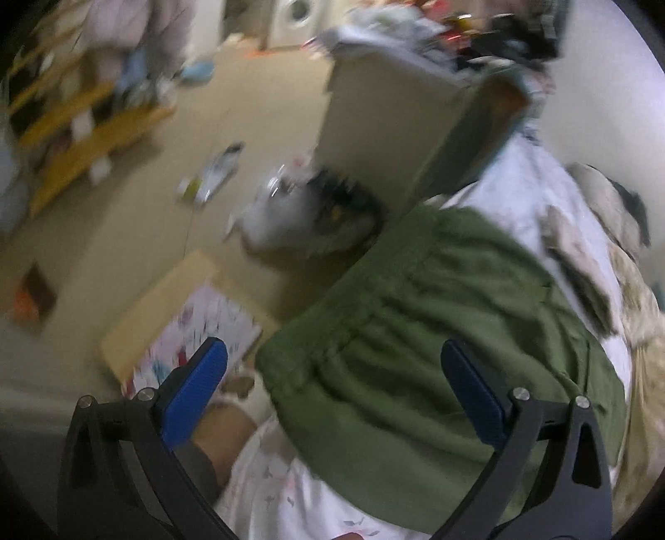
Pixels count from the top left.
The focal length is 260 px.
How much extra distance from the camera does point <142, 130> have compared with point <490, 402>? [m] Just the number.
0.617

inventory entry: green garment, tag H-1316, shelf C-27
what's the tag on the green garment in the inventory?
it's tag H-1316

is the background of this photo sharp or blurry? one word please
blurry

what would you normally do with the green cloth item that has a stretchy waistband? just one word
wear

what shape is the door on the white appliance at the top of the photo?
it's round.

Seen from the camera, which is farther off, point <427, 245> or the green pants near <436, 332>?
point <427, 245>

